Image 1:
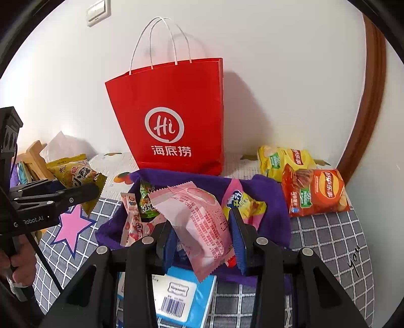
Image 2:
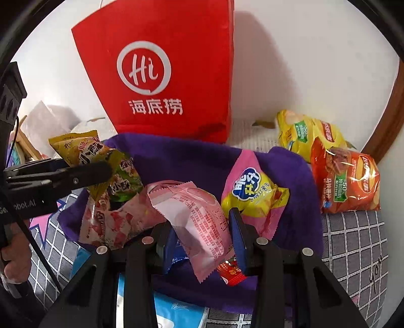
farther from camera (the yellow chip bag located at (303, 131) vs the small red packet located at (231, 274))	yellow chip bag
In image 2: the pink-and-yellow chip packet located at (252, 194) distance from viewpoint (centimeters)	15.3
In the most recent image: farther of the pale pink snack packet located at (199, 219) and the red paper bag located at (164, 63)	red paper bag
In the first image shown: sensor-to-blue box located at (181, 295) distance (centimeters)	15.8
